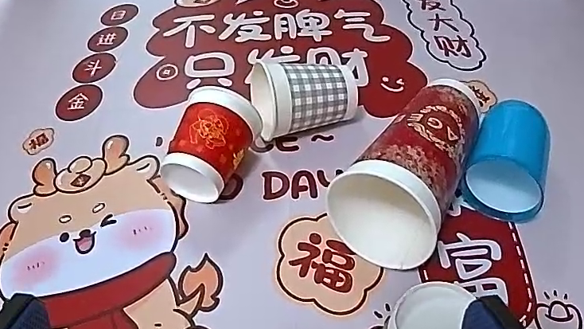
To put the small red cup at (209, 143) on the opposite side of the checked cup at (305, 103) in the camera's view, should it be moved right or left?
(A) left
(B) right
B
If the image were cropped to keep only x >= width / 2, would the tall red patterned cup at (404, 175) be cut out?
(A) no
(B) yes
A
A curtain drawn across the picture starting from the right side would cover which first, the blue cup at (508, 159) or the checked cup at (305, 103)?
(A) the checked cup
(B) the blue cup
B
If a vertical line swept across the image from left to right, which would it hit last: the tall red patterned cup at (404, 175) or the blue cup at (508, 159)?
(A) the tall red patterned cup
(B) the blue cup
B
